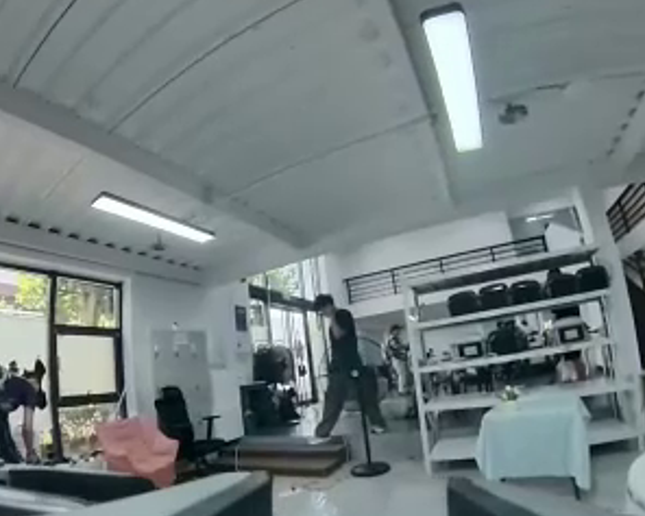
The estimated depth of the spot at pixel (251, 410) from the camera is 4.60 m.
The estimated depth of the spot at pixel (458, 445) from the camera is 2.74 m.
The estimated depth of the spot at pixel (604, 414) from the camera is 2.40 m.
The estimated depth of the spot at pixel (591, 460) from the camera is 1.84 m.
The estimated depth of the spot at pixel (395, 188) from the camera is 3.39 m.
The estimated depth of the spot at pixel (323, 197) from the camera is 3.46 m.
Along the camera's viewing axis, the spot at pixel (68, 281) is 3.62 m out.
